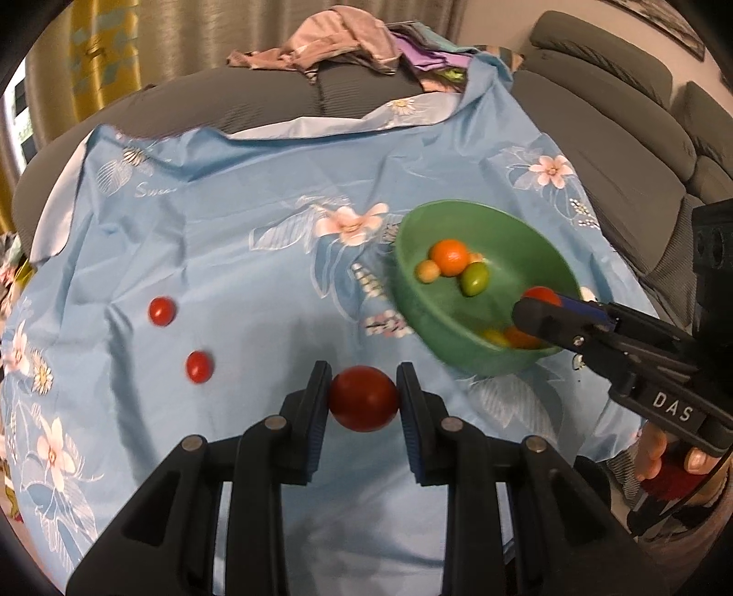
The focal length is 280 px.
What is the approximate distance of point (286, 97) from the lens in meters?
0.452

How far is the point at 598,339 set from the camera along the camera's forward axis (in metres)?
0.089

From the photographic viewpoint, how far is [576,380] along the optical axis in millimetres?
236

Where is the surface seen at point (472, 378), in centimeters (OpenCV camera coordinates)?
(9.9, 7.5, 24.6)

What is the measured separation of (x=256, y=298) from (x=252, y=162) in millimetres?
338

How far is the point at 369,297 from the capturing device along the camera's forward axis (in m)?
0.259

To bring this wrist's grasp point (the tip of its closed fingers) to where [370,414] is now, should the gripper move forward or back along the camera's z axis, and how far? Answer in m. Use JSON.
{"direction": "back", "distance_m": 0.032}

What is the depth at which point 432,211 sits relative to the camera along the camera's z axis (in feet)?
0.973

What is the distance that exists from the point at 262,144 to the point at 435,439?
0.571 metres

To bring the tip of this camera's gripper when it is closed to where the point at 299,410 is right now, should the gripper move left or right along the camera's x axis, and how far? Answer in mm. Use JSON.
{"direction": "left", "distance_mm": 22}

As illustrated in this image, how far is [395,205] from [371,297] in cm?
20.1

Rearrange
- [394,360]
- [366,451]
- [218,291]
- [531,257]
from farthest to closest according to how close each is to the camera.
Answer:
1. [531,257]
2. [218,291]
3. [394,360]
4. [366,451]

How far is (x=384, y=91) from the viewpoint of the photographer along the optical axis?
20.56 inches

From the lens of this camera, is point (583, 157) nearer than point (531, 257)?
No

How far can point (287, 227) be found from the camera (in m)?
0.315

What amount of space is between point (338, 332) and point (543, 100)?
86.9 cm

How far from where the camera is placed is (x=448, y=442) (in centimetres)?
7.0

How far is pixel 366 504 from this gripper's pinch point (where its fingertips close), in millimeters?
123

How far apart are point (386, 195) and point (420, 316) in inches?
9.36

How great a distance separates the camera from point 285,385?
0.231 meters

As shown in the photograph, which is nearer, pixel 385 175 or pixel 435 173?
pixel 385 175

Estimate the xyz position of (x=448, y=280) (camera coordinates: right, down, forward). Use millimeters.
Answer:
(95, -22, 322)

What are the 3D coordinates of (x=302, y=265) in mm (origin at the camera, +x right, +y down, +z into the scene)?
(-74, -40, 314)

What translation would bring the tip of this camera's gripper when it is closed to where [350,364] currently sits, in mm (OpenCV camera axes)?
(-15, 23, 119)

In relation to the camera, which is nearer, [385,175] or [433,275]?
[433,275]

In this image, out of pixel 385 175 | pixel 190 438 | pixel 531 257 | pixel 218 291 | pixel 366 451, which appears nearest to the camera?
pixel 190 438

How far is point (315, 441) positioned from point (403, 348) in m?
0.161
